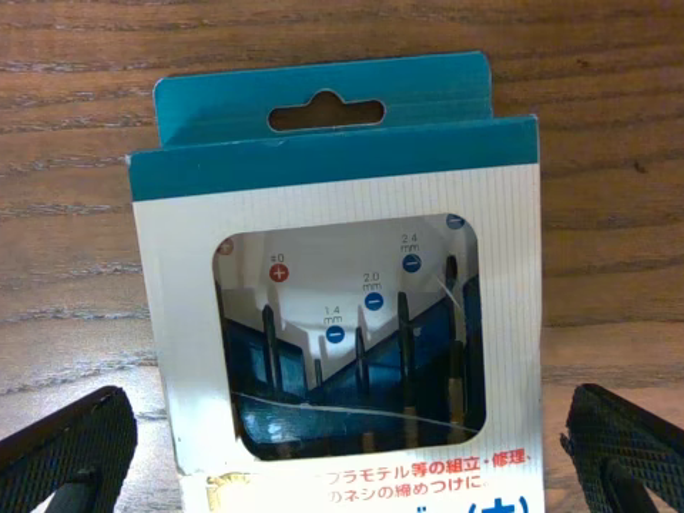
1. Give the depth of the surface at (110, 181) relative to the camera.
10.3 cm.
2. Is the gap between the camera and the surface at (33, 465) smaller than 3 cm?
Nope.
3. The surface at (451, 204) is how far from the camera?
It's roughly 8.4 cm from the lens.
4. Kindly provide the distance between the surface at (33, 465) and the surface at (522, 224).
Best guess: 8.8 cm.
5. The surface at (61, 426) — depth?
It's about 7.4 cm away.
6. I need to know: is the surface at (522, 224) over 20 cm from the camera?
Nope.
